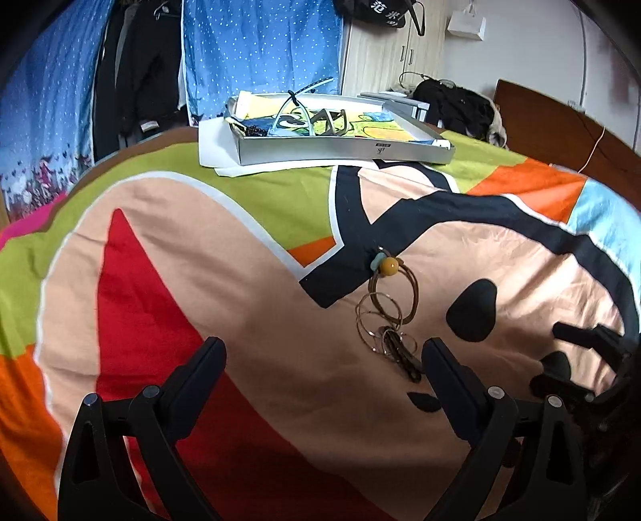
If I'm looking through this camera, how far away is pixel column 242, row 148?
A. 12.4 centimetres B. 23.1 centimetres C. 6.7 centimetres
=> B
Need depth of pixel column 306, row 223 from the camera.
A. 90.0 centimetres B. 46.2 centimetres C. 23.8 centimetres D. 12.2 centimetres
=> C
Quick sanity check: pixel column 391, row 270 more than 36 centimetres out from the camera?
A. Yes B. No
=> B
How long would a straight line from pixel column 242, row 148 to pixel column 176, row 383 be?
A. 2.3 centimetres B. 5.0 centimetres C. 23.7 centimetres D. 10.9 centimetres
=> C
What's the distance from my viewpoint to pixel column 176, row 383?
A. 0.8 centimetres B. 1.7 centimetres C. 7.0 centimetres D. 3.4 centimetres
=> C
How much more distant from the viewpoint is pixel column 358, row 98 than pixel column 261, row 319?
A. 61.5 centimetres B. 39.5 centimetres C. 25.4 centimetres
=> C
